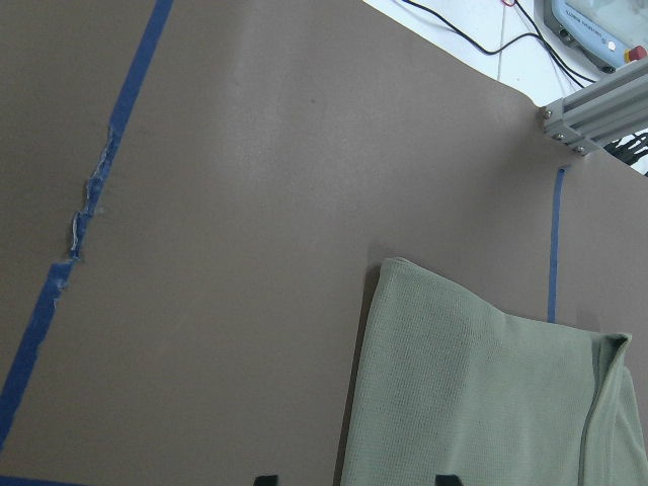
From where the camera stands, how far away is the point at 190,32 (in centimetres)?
32.5

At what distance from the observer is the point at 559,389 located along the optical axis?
422 mm

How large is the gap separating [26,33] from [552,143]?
464 mm

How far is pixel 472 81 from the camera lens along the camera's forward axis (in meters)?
0.452

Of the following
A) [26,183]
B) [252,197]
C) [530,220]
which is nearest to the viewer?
[26,183]

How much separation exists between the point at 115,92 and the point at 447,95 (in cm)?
28.2

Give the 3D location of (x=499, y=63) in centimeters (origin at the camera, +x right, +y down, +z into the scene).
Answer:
(24.1, -25.1, 64.7)

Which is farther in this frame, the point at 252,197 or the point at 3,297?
the point at 252,197

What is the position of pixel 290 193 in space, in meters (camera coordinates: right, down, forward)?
(-0.025, -0.037, 0.335)

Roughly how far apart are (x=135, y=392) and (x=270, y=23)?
275mm

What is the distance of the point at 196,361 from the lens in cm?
28.3

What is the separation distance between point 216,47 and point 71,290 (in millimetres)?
191

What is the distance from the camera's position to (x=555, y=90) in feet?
2.275

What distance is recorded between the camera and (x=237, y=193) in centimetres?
31.7

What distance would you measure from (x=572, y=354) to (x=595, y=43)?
0.533 metres

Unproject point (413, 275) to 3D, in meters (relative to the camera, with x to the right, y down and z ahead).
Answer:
(0.069, 0.023, 0.364)

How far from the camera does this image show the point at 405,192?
385mm

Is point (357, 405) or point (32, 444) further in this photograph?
point (357, 405)

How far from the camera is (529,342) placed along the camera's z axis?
0.416 m

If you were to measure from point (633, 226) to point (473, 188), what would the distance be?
245mm

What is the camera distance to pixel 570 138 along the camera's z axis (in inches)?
19.00

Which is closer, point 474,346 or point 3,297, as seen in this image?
point 3,297

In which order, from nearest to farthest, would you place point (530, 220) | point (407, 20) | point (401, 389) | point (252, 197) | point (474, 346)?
point (252, 197), point (401, 389), point (474, 346), point (530, 220), point (407, 20)
